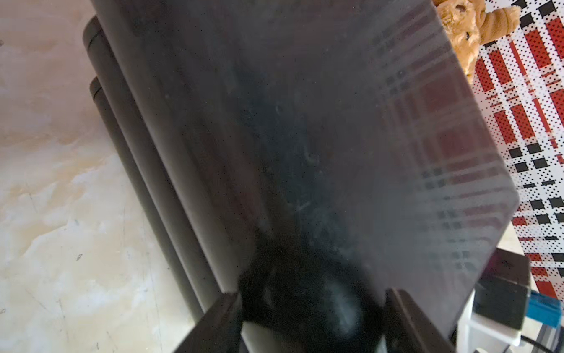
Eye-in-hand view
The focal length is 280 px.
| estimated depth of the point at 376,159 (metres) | 0.12 |
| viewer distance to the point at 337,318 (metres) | 0.09 |
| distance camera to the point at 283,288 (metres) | 0.09 |
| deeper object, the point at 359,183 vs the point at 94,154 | point at 94,154 |
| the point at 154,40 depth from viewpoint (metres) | 0.10 |
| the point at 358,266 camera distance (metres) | 0.09 |
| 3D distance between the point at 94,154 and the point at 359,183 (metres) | 0.21 |
